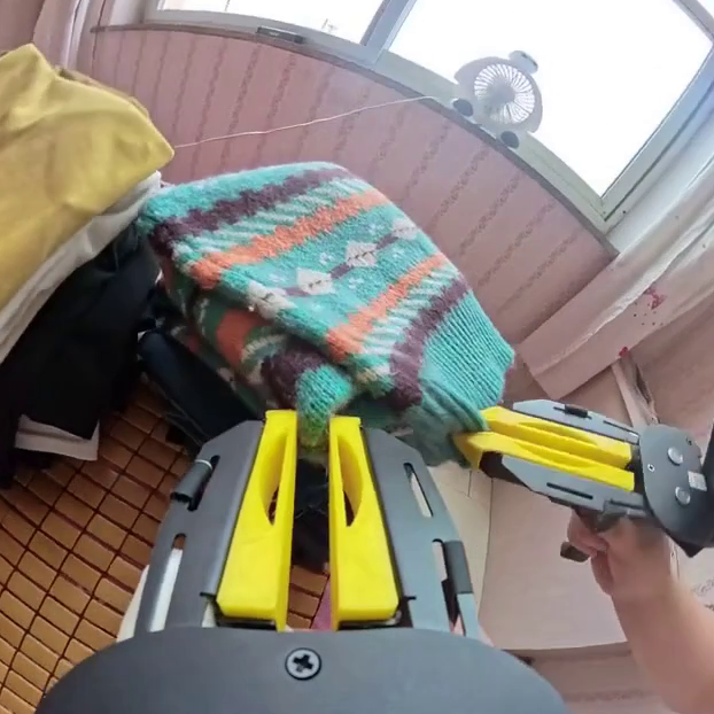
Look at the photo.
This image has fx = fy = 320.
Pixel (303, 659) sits 0.039 metres from the camera.
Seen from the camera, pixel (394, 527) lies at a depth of 0.072 metres.
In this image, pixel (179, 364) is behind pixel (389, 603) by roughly 0.184 metres.
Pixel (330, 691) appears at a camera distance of 0.033 metres.
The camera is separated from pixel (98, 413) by 0.220 metres.
